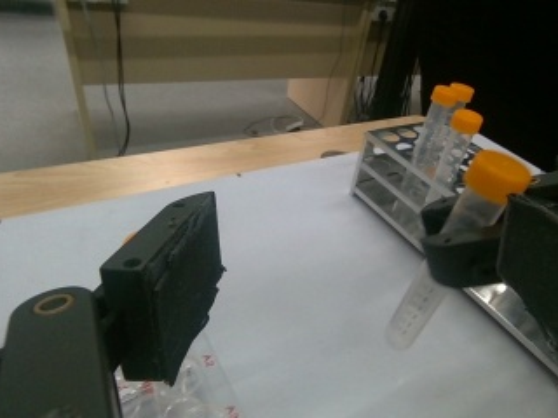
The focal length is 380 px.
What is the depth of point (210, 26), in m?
1.367
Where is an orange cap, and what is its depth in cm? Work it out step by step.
Pixel: (496, 175)
Endpoints: (471, 164), (523, 190)
Apparent size = √((523 - 471)² + (190 - 164)²) = 58 px
Actual size ≈ 2.0 cm
Distance from the camera = focal length × actual size / apparent size = 380 × 2.0 / 58 = 13.1 cm
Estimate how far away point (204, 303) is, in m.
0.087
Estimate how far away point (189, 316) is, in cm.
7.9
